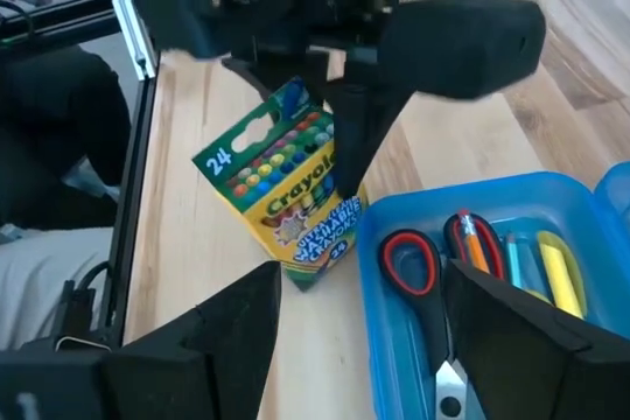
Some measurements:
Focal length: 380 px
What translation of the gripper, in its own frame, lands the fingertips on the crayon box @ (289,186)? Left 2.8 cm; up 0.4 cm; forward 8.1 cm
